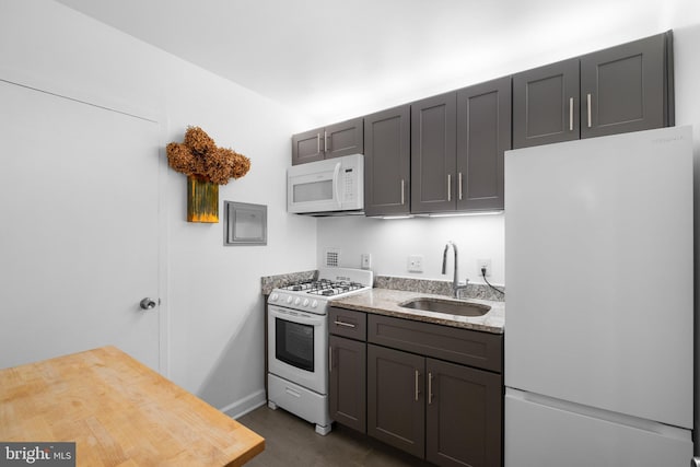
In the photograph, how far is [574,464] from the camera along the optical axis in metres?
1.33

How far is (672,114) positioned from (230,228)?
256cm

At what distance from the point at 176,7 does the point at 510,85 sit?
1816 mm

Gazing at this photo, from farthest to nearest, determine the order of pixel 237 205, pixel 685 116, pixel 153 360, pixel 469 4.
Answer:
1. pixel 237 205
2. pixel 153 360
3. pixel 469 4
4. pixel 685 116

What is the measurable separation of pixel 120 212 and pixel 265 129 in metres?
1.27

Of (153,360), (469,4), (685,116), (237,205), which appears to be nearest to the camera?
(685,116)

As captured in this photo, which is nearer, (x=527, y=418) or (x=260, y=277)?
(x=527, y=418)

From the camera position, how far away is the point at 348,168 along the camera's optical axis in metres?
2.43

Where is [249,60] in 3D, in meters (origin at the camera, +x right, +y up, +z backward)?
(-0.66, 1.15, -2.13)

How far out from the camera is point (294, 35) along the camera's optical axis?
186 centimetres

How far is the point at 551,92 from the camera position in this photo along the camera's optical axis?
1700mm

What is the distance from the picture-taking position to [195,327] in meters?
2.18

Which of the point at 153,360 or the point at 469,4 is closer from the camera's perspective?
the point at 469,4

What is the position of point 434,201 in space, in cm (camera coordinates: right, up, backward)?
(55, 21, -209)

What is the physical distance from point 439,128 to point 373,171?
55 cm

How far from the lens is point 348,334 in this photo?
2.06 metres

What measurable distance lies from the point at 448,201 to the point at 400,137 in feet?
1.91

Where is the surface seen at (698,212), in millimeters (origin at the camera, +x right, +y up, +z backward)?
(1350, 81, -1242)

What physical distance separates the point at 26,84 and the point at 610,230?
104 inches

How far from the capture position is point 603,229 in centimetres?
128

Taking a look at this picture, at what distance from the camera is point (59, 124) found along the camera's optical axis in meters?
1.59

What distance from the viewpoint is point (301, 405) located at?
7.50 feet

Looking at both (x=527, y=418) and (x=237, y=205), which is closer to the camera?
(x=527, y=418)
